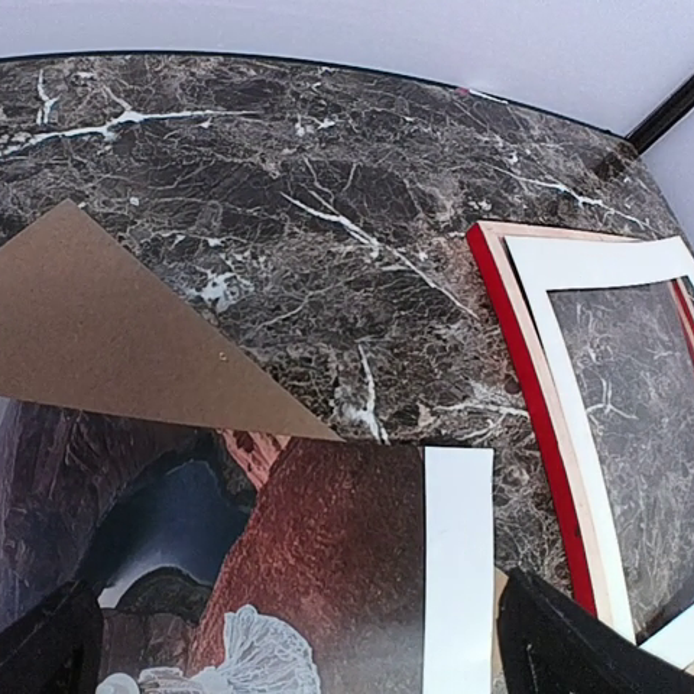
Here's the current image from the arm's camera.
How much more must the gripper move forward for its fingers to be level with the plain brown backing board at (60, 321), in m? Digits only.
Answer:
0.179
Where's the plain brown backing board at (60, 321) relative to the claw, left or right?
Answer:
left
